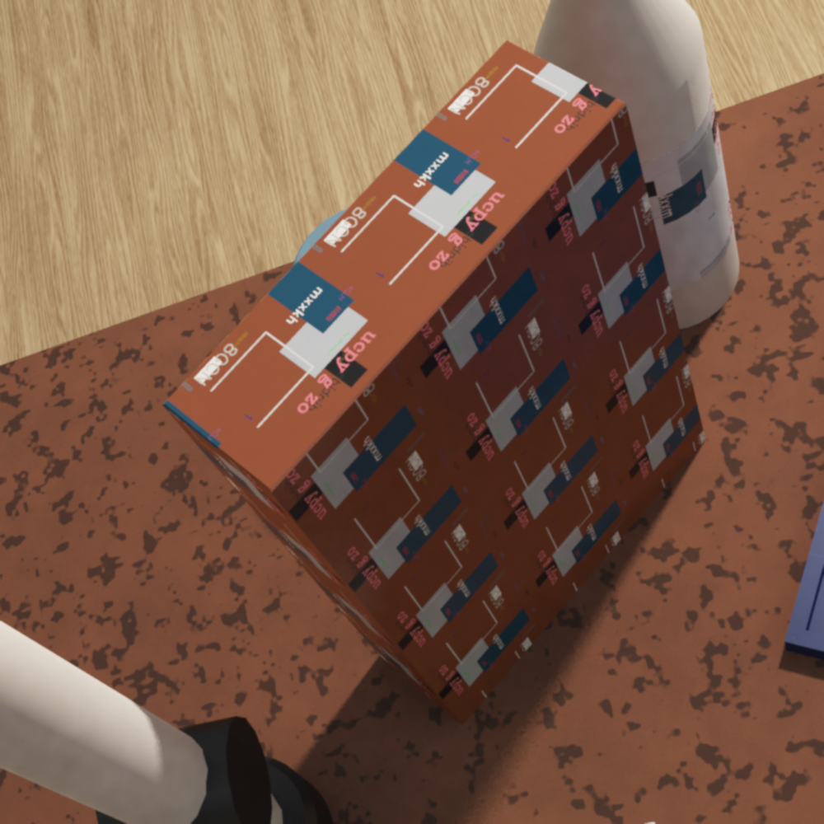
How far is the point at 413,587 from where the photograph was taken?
2.130 feet

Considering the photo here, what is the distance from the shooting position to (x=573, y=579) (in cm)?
77.2

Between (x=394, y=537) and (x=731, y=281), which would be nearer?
(x=394, y=537)

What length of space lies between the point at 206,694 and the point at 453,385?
0.302 meters

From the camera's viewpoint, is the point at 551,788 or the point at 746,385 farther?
the point at 746,385

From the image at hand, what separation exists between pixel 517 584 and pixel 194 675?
0.645 ft

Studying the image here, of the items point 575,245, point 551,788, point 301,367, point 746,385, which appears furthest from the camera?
point 746,385

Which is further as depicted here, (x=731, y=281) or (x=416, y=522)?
(x=731, y=281)

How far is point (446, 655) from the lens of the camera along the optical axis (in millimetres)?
709

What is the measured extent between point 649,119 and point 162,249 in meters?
1.164

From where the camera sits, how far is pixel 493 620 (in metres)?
0.728

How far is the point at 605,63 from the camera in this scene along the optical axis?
2.185 feet

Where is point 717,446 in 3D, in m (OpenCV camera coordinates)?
(0.156, 0.017, 0.801)

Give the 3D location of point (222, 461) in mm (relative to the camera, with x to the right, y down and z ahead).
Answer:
(-69, 18, 569)

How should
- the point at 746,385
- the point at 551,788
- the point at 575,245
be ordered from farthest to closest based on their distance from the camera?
the point at 746,385, the point at 551,788, the point at 575,245

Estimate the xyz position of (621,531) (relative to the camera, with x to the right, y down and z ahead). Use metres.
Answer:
(0.105, 0.060, 0.786)

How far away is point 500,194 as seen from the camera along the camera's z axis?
0.564 metres

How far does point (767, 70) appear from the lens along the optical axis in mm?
1671

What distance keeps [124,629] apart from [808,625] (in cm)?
35.8

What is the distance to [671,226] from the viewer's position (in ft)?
2.480

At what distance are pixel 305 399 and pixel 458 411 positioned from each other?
0.076 meters

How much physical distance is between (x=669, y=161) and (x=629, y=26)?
0.079 m

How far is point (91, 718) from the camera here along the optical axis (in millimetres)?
554
